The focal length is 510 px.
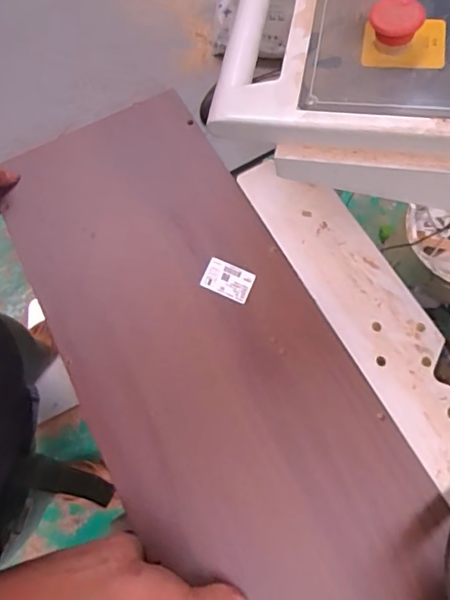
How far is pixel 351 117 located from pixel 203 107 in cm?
42.9

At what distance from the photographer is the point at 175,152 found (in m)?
0.70

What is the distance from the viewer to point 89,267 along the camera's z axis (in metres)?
0.66

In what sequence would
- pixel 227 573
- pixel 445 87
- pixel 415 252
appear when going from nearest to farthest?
pixel 445 87, pixel 227 573, pixel 415 252

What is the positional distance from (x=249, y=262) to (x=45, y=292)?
25.7 cm

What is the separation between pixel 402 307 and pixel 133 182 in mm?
380

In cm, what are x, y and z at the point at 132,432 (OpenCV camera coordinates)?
(-10.5, 14.3, 61.8)

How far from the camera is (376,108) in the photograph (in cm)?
36.0

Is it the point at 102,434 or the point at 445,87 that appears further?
the point at 102,434

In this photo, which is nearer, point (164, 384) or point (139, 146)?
point (164, 384)

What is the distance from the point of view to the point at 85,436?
4.867 feet

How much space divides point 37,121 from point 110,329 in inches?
14.68

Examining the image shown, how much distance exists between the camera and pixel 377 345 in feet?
2.08

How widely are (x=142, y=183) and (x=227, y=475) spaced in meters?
0.37

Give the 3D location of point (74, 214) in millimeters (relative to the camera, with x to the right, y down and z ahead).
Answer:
(-201, -115, 671)

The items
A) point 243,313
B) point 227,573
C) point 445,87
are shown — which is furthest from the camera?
point 243,313

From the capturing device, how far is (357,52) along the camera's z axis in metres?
0.38

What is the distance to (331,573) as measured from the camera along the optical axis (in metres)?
0.59

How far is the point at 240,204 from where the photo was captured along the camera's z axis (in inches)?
26.63

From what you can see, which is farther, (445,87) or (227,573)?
(227,573)

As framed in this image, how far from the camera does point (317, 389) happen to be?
2.021 ft

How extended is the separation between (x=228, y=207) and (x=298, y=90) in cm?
30.2

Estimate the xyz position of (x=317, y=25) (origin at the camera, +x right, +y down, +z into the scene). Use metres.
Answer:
(0.077, -0.227, 0.393)
